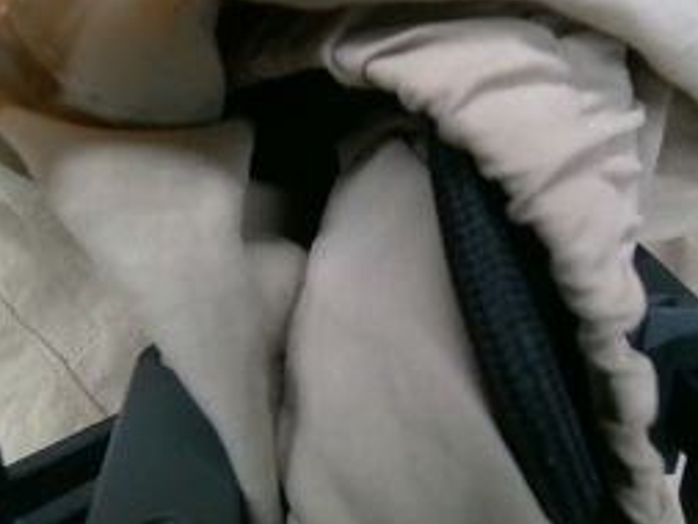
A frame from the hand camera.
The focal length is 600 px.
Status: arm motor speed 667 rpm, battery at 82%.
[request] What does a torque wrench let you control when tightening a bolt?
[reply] How tightly it's turned (the torque)
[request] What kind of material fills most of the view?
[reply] Pale beige fabric
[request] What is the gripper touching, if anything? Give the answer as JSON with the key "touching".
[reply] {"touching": "beige cloth"}
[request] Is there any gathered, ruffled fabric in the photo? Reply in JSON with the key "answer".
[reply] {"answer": "yes"}
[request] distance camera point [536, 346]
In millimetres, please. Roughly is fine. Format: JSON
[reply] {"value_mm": 59}
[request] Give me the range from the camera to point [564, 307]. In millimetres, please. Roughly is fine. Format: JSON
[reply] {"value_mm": 61}
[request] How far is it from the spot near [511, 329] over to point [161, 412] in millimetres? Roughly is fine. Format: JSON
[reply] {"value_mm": 40}
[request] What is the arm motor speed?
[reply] The arm motor speed is 667 rpm.
